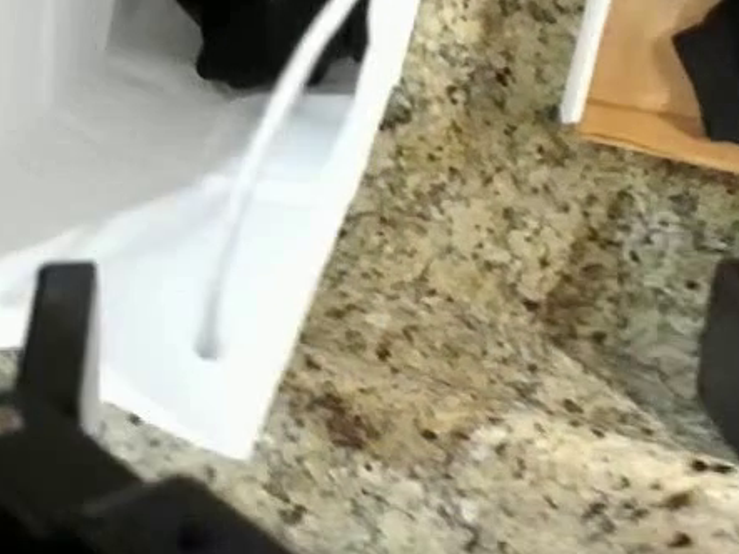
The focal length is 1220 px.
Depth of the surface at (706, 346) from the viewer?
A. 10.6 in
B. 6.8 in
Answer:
B
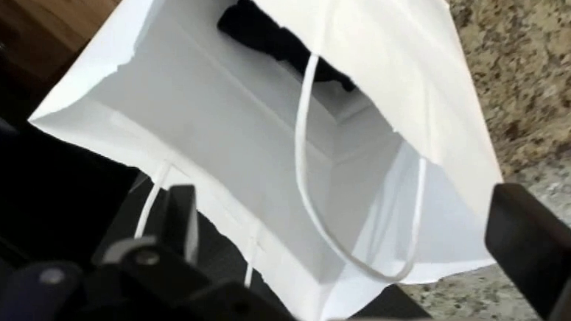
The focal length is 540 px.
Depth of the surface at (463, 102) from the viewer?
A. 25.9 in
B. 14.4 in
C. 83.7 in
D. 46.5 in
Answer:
B
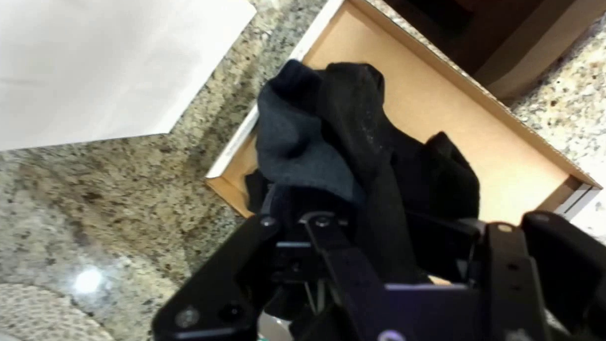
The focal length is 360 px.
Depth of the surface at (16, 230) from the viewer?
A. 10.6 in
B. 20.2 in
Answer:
B
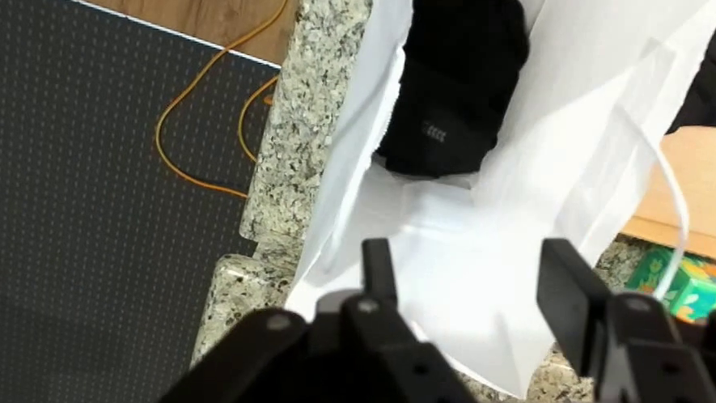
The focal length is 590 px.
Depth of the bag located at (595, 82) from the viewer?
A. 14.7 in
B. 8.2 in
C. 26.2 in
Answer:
A
